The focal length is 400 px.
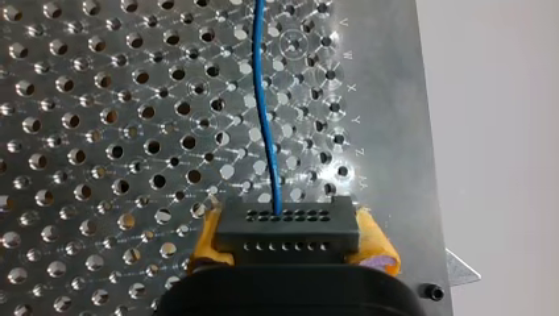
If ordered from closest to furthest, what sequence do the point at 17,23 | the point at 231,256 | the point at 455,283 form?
the point at 231,256
the point at 17,23
the point at 455,283

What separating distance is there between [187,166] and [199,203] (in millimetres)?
23

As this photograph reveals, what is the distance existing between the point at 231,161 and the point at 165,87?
0.056m

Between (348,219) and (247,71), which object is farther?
(247,71)

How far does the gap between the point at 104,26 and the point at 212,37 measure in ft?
0.193

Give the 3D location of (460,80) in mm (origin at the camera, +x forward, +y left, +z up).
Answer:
(272, -122, 60)

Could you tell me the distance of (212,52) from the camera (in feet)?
0.757

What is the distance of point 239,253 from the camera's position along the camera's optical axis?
111mm

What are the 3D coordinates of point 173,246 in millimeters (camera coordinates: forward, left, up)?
(229, 62, -45)

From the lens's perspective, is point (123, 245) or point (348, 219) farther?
point (123, 245)

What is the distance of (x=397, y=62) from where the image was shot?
0.251m

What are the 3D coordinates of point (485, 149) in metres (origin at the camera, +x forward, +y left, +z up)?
(0.279, -0.143, 0.014)

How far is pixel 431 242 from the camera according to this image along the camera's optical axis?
0.258 m

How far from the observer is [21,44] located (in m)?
0.214

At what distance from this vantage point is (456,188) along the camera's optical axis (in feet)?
0.909

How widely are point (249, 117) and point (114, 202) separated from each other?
0.091 meters

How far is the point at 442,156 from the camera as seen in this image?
0.273m

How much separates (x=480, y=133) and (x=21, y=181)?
288 millimetres

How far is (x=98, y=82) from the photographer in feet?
0.725

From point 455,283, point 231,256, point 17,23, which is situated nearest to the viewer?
point 231,256

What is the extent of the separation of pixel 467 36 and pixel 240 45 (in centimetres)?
15.5

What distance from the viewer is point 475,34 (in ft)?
0.889
